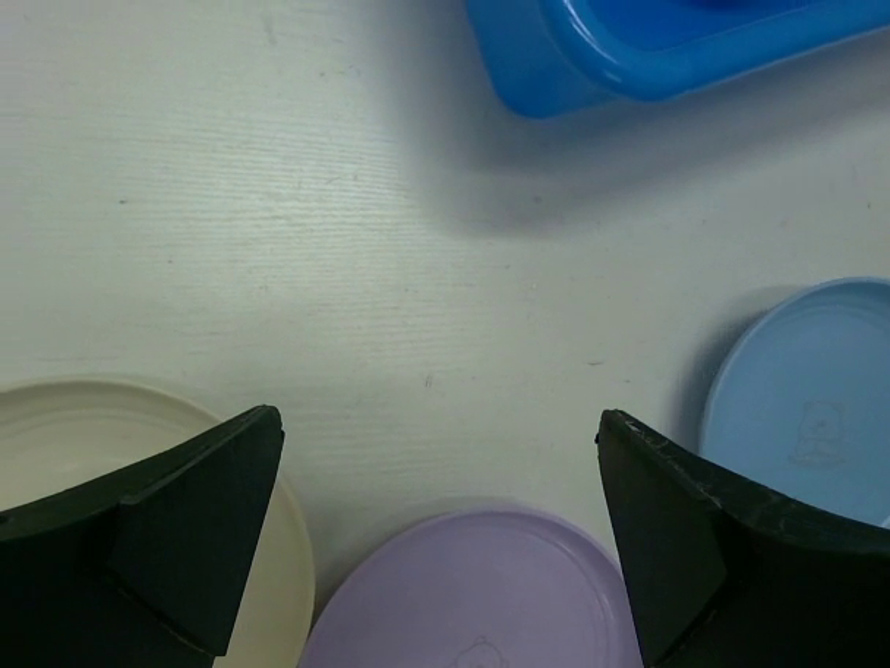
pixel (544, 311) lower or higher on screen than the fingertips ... higher
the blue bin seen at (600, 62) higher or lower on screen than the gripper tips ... higher
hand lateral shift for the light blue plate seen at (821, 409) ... 10 inches right
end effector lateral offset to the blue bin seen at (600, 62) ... 2 inches right
